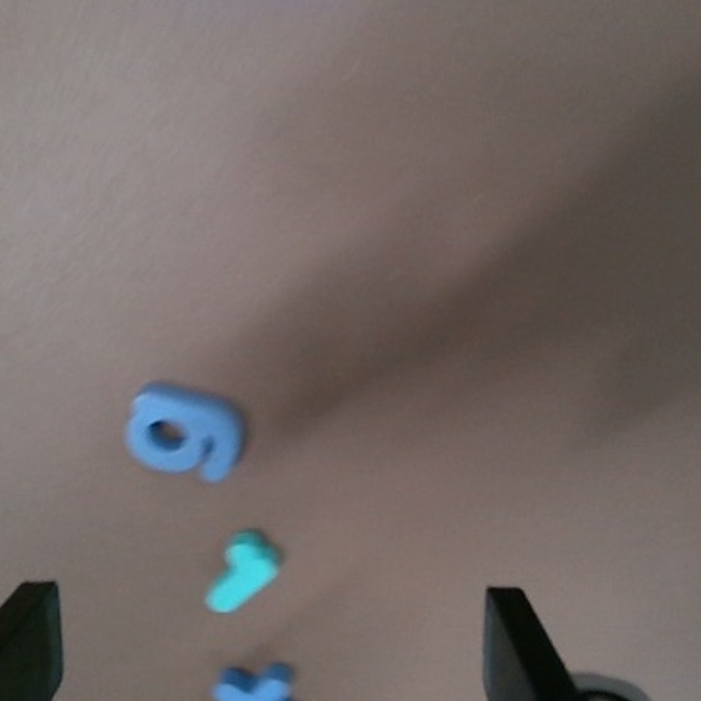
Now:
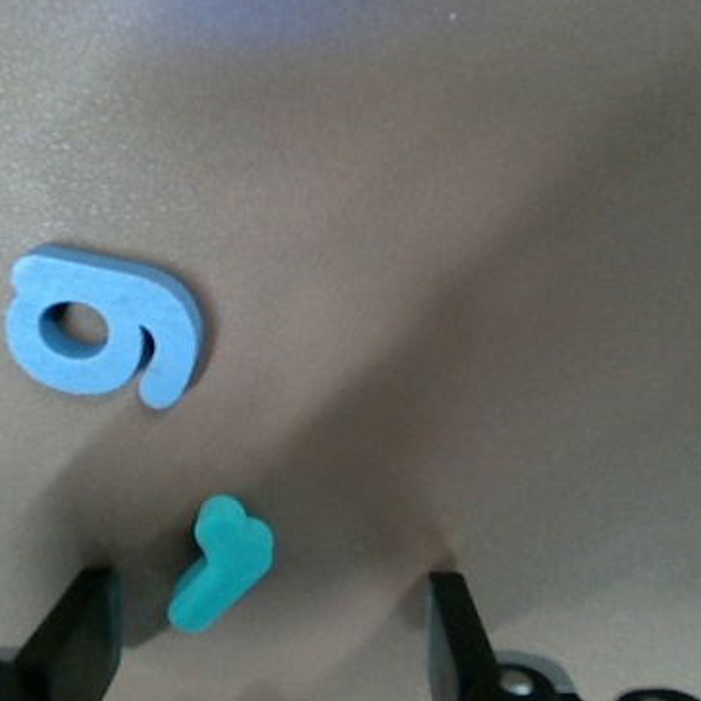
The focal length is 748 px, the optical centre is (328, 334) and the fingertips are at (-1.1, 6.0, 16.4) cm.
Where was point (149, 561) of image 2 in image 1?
[196, 570]
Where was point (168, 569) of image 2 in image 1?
[208, 574]
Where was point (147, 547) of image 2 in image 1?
[195, 563]
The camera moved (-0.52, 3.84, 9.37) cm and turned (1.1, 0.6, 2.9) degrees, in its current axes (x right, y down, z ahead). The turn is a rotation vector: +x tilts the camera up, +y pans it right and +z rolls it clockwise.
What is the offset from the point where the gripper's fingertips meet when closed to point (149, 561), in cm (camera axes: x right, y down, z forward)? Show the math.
In image 1: (196, 570)
Lens distortion: small
Without the rotation = (196, 570) rotated by (-1.1, -0.6, -2.9) degrees = (200, 593)
Shift in x = 200 - 149 = 51 px
Pixels from centre = 200 - 328 = -128 px
Depth = (focal length * move right - pixels from centre * move ahead) / shift = (748 * (-0.52) - (-128) * 9.37) / 51 = (-388.96 - (-1199.36)) / 51 = 810.4 / 51 = 15.9 cm
Right of the camera = (x - centre x) * depth / focal length = (149 - 328) * 15.9 / 748 = -3.8 cm
Down from the camera = (y - centre y) * depth / focal length = (561 - 334) * 15.9 / 748 = 4.8 cm
From the fingertips = (right, down, depth) - fingertips = (-3.8, 4.8, 15.9) - (-1.1, 6.0, 16.4) = (-2.7, -1.2, -0.5) cm
Is that point where the fingertips would close? maybe
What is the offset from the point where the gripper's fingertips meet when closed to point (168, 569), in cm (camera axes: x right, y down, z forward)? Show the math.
In image 1: (208, 574)
Lens distortion: small
Without the rotation = (208, 574) rotated by (-1.1, -0.6, -2.9) degrees = (212, 596)
Shift in x = 212 - 168 = 44 px
Pixels from centre = 212 - 328 = -116 px
Depth = (focal length * move right - pixels from centre * move ahead) / shift = (748 * (-0.52) - (-116) * 9.37) / 44 = (-388.96 - (-1086.92)) / 44 = 697.96 / 44 = 15.9 cm
Right of the camera = (x - centre x) * depth / focal length = (168 - 328) * 15.9 / 748 = -3.4 cm
Down from the camera = (y - centre y) * depth / focal length = (569 - 334) * 15.9 / 748 = 5.0 cm
From the fingertips = (right, down, depth) - fingertips = (-3.4, 5.0, 15.9) - (-1.1, 6.0, 16.4) = (-2.3, -1.0, -0.5) cm
Is that point where the fingertips would close? maybe
